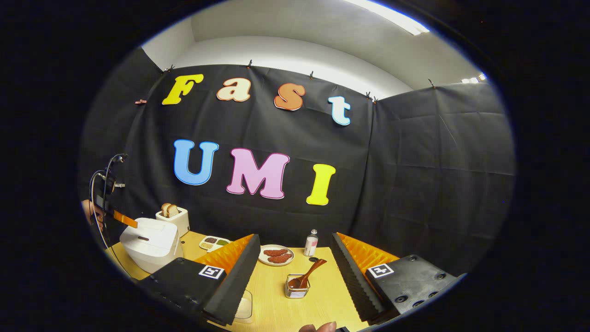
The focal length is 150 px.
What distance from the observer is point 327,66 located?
1.11 meters

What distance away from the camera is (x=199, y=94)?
724mm

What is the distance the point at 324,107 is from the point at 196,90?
0.96 meters

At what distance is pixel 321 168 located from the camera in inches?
37.51

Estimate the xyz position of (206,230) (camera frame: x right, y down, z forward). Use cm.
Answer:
(-58.7, 46.2, 77.4)

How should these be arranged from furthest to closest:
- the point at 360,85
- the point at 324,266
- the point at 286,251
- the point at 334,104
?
the point at 360,85 > the point at 334,104 > the point at 286,251 > the point at 324,266

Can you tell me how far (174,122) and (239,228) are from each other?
900 mm

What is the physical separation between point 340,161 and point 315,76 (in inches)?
34.95

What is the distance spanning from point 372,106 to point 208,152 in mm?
1435

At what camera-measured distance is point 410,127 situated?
791 mm

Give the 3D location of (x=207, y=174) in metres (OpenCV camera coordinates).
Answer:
(-0.531, 0.031, 0.782)

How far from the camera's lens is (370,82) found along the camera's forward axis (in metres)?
1.23

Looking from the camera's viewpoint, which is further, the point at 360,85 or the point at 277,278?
the point at 360,85

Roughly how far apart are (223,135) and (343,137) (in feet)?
2.70

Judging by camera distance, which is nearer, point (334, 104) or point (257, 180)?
point (257, 180)

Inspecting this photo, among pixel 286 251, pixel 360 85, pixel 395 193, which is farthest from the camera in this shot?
pixel 360 85

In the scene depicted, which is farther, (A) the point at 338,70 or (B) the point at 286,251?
(A) the point at 338,70

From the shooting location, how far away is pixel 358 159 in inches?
41.25

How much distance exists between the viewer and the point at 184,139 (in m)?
0.72

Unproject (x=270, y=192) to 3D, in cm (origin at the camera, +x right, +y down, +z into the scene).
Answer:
(-14.5, 16.0, 87.0)

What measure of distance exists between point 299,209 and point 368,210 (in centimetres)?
50.4

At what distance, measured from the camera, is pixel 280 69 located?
3.076ft

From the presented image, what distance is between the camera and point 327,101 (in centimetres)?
101.5
